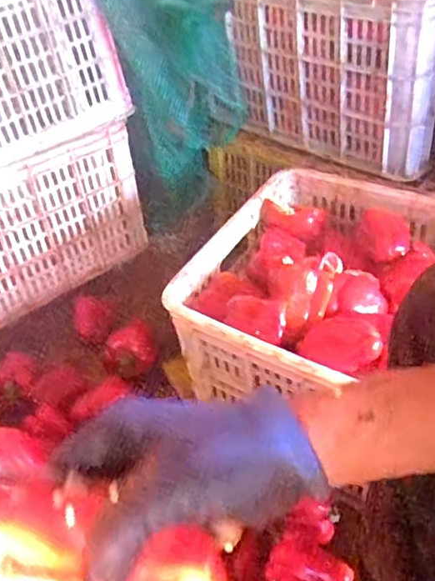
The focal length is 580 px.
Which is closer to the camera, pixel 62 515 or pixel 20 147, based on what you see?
pixel 62 515

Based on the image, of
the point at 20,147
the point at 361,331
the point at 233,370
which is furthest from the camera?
the point at 20,147

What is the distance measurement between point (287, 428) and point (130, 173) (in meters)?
0.965

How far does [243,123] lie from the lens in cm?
115.1

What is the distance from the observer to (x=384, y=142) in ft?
3.057

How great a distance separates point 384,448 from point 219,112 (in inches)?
36.92

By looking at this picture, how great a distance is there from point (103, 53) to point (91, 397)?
0.597 meters

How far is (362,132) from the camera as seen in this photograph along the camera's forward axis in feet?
3.133

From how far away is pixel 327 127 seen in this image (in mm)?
1008

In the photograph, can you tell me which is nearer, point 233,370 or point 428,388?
point 428,388

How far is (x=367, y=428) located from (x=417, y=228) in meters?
0.647

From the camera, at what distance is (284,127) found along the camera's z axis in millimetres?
1081

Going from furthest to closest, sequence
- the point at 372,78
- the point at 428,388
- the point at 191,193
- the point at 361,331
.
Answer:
1. the point at 191,193
2. the point at 372,78
3. the point at 361,331
4. the point at 428,388

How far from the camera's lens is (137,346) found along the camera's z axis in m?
1.063

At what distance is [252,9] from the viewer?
3.218 feet

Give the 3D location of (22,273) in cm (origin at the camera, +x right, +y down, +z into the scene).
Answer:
(-36.7, -3.2, 110.8)

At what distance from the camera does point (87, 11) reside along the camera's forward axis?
3.195ft

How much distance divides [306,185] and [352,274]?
23.4 cm

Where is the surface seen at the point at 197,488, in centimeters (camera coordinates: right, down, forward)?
(-0.9, 8.9, 27.0)

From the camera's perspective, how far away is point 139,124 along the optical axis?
3.742 feet

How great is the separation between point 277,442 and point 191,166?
0.965 metres

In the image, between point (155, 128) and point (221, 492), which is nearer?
point (221, 492)

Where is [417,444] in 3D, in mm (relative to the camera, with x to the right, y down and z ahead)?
(105, 80, 308)
